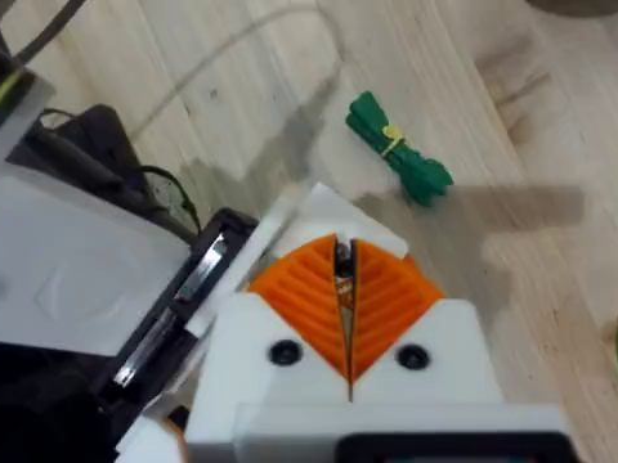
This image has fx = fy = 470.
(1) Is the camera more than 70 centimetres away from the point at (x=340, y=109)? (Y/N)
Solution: N
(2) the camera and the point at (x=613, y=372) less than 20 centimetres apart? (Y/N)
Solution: N
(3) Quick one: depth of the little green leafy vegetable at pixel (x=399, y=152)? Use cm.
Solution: 34.8
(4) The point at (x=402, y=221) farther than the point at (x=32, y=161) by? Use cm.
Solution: 16.0
